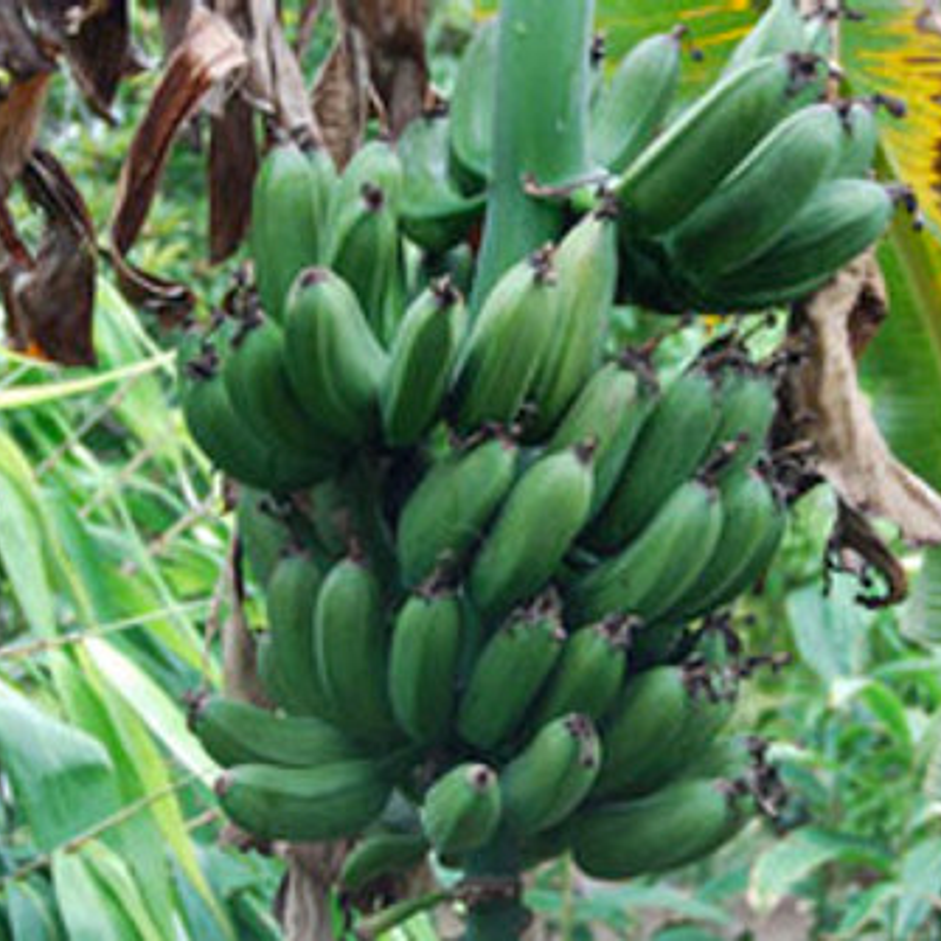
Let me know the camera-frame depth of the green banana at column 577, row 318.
1.36 m
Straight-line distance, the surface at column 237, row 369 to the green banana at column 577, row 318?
0.19 m
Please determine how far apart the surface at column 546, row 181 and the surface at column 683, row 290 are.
0.11 m
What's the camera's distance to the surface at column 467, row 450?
1.35 m
